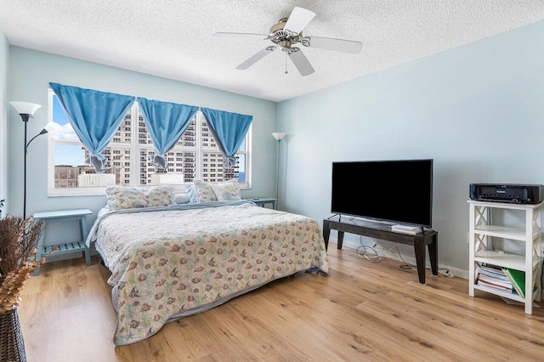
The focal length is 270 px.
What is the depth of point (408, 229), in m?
2.941
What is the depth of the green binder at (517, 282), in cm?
226.0
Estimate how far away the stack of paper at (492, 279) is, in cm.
240.3
